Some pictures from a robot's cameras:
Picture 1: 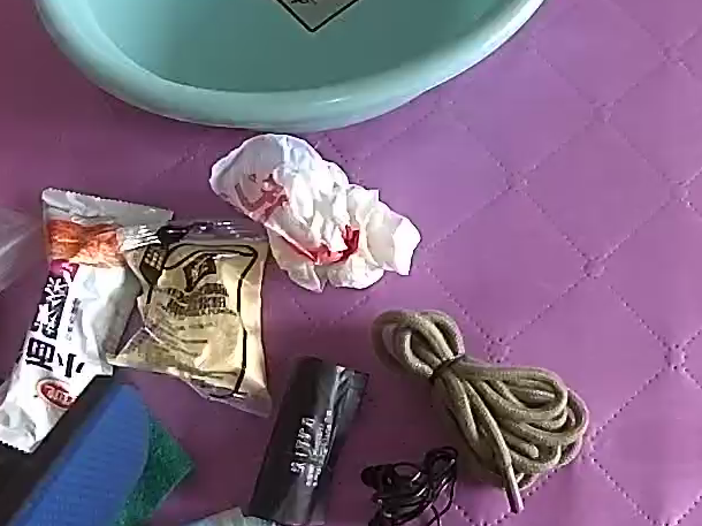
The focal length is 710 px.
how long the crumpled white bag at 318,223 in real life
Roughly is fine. 9 cm
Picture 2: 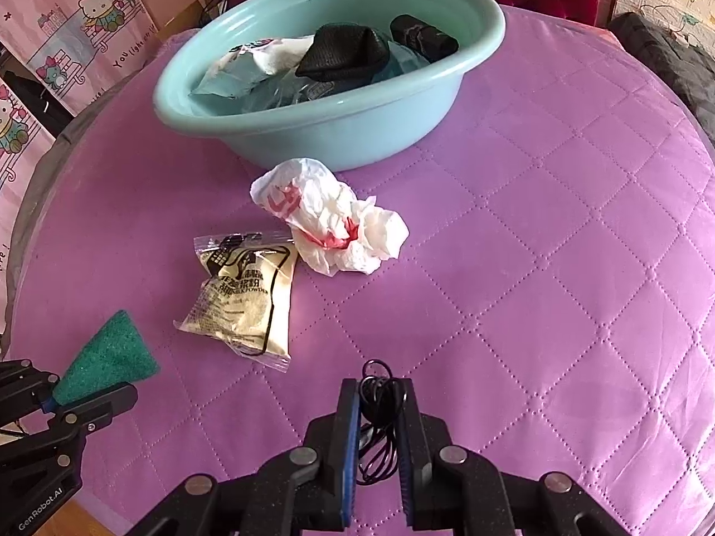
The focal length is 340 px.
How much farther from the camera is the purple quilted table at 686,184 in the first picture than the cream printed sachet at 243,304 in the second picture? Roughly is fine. 16 cm
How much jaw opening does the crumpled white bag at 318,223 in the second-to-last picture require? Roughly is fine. 5 cm
